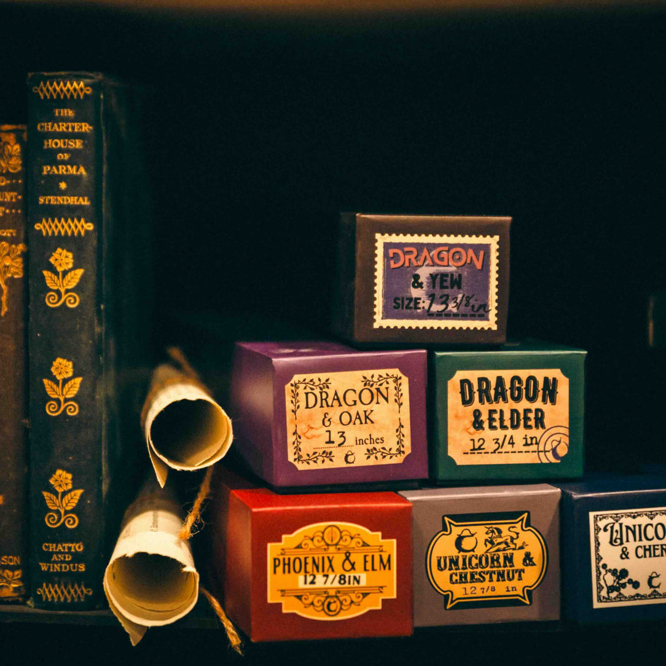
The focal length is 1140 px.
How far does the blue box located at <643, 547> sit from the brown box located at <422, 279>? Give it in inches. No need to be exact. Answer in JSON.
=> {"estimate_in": 5}
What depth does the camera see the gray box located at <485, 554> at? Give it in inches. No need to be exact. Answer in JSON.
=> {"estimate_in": 17}
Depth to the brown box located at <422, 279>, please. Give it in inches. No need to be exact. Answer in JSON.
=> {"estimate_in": 17}
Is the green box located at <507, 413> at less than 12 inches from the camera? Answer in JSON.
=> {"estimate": false}
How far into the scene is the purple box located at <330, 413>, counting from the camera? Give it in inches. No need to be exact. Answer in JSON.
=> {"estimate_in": 17}
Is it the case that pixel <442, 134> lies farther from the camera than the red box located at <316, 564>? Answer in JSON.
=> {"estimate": true}
